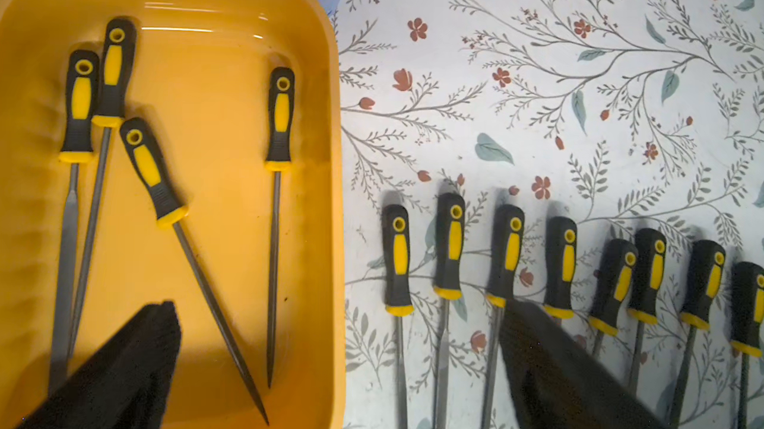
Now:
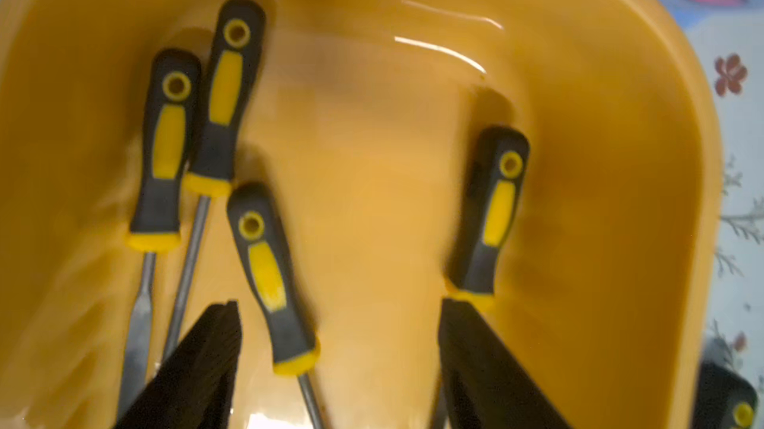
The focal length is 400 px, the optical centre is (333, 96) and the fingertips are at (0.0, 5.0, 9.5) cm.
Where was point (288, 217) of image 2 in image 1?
[160, 137]
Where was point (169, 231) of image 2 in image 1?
[86, 151]
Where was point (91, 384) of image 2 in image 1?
[39, 258]
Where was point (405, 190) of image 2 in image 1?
[232, 112]
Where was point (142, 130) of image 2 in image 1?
[65, 93]
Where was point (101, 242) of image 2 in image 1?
[43, 166]
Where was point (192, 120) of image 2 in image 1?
[94, 86]
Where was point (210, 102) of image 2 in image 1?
[104, 73]
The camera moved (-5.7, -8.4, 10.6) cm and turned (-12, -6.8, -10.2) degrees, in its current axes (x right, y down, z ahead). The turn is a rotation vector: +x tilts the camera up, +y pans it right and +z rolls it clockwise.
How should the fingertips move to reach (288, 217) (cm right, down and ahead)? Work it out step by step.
In image 1: (160, 137)
Lens distortion: small
Without the rotation = (160, 137) rotated by (12, 6.8, 10.2) degrees = (216, 27)
Shift in y = 27 - 217 = -190 px
Pixels from centre = 27 - 96 = -69 px
Depth = (focal length * move down - pixels from centre * move ahead) / shift = (400 * (-8.4) - (-69) * 10.6) / (-190) = (-3360 - (-731.4)) / (-190) = -2628.6 / (-190) = 13.8 cm
Right of the camera: about -1.6 cm
Down from the camera: about 3.9 cm
Offset = (right, down, depth) - fingertips = (-1.6, 3.9, 13.8) - (0.0, 5.0, 9.5) = (-1.6, -1.1, 4.3) cm
Would the fingertips close on that exact spot? no
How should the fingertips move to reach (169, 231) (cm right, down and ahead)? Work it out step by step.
In image 1: (86, 151)
Lens distortion: small
Without the rotation = (86, 151) rotated by (12, 6.8, 10.2) degrees = (148, 28)
Shift in y = 28 - 231 = -203 px
Pixels from centre = 28 - 96 = -68 px
Depth = (focal length * move down - pixels from centre * move ahead) / shift = (400 * (-8.4) - (-68) * 10.6) / (-203) = (-3360 - (-720.8)) / (-203) = -2639.2 / (-203) = 13.0 cm
Right of the camera: about -5.3 cm
Down from the camera: about 4.1 cm
Offset = (right, down, depth) - fingertips = (-5.3, 4.1, 13.0) - (0.0, 5.0, 9.5) = (-5.3, -0.9, 3.5) cm
Would the fingertips close on that exact spot? no
